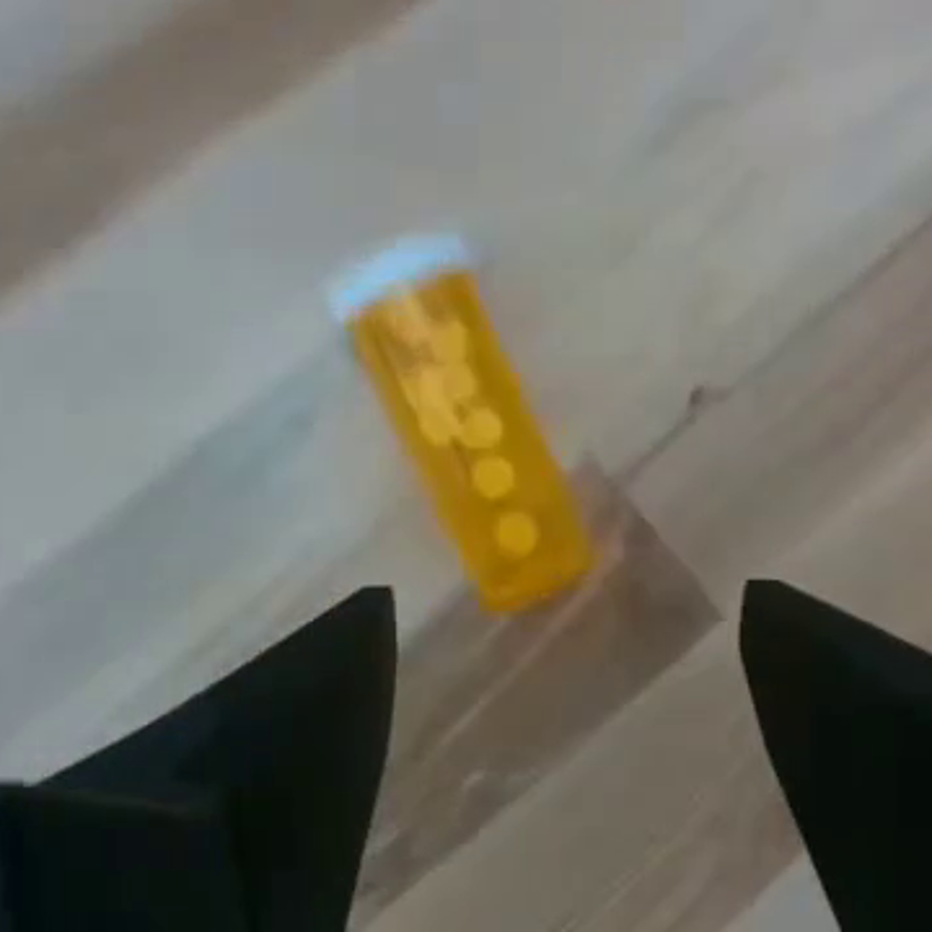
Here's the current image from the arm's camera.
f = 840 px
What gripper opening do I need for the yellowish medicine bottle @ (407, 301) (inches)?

0.9 in, roughly.

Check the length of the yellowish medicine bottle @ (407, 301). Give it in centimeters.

It's 7.5 cm long.

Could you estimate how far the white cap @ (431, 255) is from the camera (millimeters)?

The camera is 165 mm from the white cap @ (431, 255).

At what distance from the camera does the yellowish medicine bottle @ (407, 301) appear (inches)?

Roughly 6.3 in.

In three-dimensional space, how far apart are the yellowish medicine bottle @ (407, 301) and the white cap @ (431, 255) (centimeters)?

It comes to 1.2 cm.

